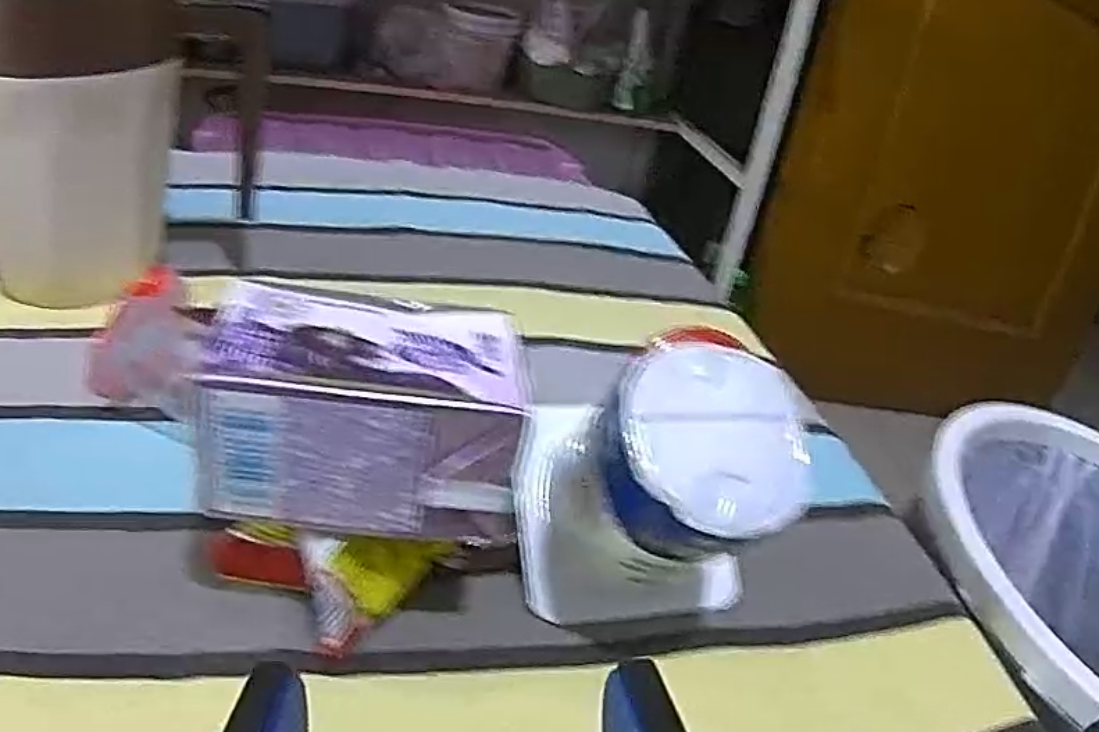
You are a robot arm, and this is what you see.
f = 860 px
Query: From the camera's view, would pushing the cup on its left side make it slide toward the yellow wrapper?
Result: yes
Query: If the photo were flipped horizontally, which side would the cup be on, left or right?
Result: right
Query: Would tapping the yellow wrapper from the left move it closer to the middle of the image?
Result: yes
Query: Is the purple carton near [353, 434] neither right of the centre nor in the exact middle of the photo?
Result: yes
